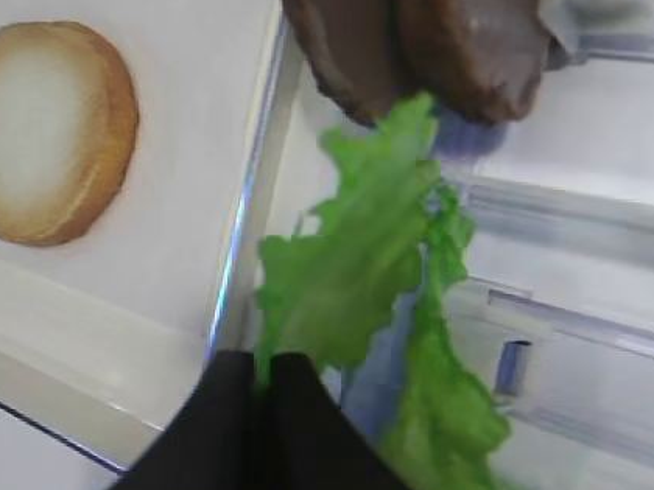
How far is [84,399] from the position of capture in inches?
11.78

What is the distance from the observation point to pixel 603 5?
0.189 m

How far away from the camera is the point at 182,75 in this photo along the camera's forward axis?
0.934ft

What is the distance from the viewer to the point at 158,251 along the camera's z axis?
287 millimetres

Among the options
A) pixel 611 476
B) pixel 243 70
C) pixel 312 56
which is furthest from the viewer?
pixel 243 70

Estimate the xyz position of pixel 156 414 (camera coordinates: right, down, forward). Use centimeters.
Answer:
(-6.4, 6.4, 28.5)

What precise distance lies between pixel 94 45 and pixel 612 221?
197 millimetres

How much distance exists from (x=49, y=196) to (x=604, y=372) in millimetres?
209

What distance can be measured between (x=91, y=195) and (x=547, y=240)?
0.552 ft

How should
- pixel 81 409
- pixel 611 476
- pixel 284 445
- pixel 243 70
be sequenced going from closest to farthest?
pixel 284 445, pixel 611 476, pixel 243 70, pixel 81 409

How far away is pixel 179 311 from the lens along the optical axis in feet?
0.920

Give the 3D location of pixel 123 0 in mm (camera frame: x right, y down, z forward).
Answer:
(-82, -99, 302)

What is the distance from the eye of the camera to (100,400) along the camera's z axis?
11.73 inches

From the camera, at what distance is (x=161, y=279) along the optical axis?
0.285 meters

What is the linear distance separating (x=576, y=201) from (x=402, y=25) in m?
0.090

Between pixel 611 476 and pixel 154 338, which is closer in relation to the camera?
pixel 611 476

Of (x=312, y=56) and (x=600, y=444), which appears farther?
(x=600, y=444)

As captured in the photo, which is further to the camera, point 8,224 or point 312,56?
point 8,224

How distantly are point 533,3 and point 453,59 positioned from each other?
0.035 m

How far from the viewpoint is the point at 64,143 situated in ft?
0.957

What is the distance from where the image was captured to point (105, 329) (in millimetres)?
300

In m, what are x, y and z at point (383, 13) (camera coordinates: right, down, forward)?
(0.013, -0.052, 0.171)
